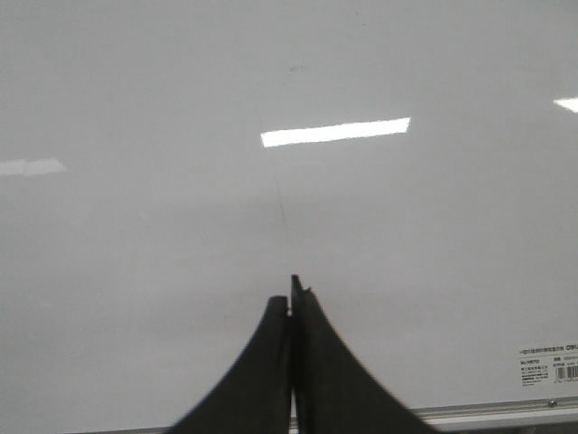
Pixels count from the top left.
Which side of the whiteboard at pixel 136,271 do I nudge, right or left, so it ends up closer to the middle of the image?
Left.
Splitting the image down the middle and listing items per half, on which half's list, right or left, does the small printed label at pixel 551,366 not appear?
Left.
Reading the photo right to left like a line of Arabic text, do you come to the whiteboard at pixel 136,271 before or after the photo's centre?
After.
